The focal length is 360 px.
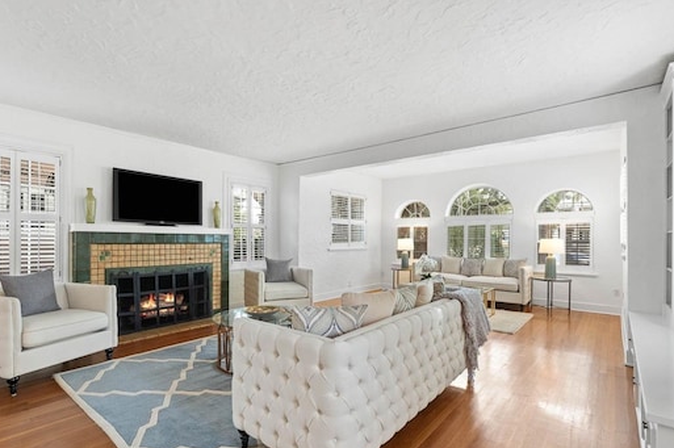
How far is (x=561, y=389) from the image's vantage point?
9.53 feet

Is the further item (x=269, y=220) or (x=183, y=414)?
(x=269, y=220)

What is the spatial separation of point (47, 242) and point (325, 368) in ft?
13.5

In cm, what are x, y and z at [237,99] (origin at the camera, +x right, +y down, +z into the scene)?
(-99, -123, 364)

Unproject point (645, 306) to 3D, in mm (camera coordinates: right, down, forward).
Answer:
(2800, 755, 3262)

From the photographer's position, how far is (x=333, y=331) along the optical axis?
1876mm

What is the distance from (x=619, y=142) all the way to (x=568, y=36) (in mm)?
3930

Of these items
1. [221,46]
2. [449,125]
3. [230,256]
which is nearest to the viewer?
[221,46]

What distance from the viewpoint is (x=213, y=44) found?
262 cm

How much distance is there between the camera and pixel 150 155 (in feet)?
16.5

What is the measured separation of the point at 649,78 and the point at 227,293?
554cm

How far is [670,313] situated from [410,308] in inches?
89.6

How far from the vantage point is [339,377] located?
5.32 ft

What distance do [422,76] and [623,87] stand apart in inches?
75.4

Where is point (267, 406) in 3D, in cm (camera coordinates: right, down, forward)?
(-37, 96, 187)

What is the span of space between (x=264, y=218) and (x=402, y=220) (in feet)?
11.5

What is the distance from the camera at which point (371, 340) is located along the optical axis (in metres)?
1.80

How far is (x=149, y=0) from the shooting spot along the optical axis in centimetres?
215

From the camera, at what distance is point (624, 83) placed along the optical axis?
330cm

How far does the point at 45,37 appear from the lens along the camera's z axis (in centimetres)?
251

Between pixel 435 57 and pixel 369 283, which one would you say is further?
pixel 369 283

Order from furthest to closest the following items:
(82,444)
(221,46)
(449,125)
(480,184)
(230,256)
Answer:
(480,184) > (230,256) > (449,125) > (221,46) > (82,444)
